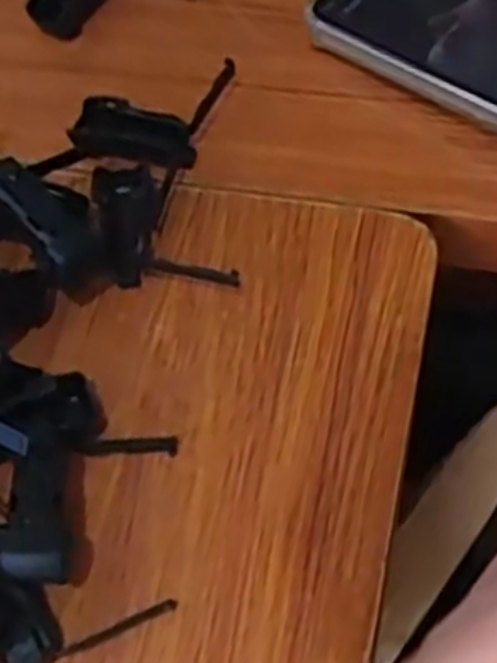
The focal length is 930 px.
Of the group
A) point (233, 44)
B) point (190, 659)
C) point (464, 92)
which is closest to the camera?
point (190, 659)

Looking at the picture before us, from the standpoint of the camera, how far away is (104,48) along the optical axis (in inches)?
16.47

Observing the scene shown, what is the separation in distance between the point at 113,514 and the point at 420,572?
0.117 m

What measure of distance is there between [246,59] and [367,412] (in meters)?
0.176

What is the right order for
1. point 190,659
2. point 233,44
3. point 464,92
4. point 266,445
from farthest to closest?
1. point 233,44
2. point 464,92
3. point 266,445
4. point 190,659

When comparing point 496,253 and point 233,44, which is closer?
point 496,253

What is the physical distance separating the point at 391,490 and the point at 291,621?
53mm

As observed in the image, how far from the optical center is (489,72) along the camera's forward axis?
1.205 ft

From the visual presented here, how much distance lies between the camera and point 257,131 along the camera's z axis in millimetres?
387

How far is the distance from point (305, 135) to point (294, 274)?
0.069 m

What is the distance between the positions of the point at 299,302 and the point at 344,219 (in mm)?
40

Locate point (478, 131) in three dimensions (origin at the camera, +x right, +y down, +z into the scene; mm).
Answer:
(91, -78, 375)

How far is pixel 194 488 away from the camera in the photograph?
30.2cm

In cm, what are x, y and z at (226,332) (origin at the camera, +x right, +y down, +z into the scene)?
(-0.8, 0.1, 33.5)

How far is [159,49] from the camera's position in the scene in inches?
16.36

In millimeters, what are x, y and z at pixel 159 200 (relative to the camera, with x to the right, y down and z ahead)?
(-33, -49, 361)

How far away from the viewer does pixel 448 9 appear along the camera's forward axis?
1.294 ft

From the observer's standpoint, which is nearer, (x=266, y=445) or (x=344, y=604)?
(x=344, y=604)

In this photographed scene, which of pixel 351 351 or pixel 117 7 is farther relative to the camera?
pixel 117 7

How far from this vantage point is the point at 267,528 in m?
0.292

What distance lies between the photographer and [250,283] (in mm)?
343

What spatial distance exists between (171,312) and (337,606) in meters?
0.124

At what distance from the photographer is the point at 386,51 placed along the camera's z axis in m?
0.382
